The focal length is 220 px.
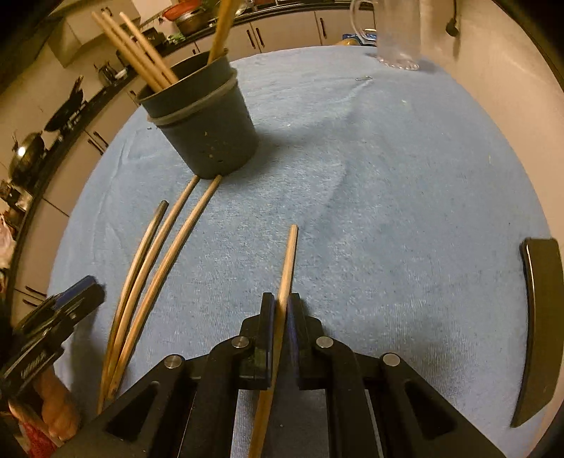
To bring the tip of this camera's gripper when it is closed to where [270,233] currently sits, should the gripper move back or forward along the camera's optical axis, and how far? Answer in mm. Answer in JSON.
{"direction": "forward", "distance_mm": 22}

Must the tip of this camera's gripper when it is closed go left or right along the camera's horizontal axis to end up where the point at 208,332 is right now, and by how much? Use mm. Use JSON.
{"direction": "left", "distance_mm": 47}

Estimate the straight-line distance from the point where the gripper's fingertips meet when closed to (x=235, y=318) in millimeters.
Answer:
31

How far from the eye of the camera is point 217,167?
0.573 feet

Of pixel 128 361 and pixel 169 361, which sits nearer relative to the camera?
pixel 169 361

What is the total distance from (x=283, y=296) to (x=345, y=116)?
0.185 meters

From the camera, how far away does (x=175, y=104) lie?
4.35 inches

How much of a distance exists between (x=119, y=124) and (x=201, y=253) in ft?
4.051

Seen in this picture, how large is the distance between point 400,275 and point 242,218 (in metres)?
0.118

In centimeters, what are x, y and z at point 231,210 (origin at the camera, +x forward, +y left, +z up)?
(16.8, 3.7, 2.6)

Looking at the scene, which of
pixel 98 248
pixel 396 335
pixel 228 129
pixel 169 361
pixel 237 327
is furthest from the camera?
pixel 98 248

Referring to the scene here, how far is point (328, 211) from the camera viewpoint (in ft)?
0.485

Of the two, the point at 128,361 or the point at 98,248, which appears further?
the point at 98,248

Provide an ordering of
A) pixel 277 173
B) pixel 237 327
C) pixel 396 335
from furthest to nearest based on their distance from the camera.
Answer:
pixel 277 173, pixel 237 327, pixel 396 335

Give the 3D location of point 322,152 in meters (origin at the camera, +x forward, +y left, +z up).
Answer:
(0.172, -0.038, 0.078)

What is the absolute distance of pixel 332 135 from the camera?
0.179 m

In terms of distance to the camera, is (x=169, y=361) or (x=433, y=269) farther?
(x=433, y=269)

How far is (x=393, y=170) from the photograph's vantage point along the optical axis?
14.9 cm

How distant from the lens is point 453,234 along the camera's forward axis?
11.7 cm

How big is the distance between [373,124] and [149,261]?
245 mm

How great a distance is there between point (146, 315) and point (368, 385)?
0.542 ft

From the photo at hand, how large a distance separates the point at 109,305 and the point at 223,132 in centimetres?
19.5

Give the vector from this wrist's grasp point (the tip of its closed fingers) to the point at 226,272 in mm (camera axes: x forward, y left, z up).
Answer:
(17, 36, 17)

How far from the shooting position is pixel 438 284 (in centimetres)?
10.9

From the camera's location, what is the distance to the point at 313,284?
5.11 inches

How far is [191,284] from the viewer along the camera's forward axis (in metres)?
0.149

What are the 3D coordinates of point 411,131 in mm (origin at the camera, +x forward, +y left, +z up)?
(162, -131, 110)
